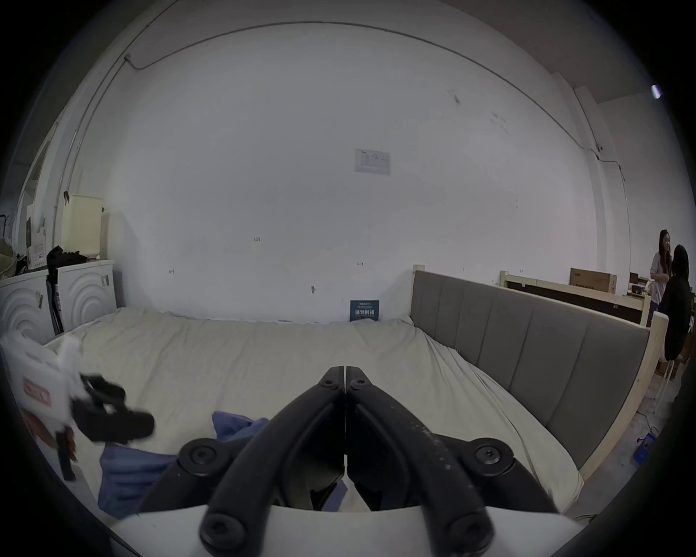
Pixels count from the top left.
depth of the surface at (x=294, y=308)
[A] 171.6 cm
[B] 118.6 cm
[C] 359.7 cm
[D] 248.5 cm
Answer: B
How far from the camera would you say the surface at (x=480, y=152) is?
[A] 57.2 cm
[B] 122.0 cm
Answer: B
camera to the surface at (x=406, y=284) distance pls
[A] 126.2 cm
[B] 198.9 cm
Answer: A
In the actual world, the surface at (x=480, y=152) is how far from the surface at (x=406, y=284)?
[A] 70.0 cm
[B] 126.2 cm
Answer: B
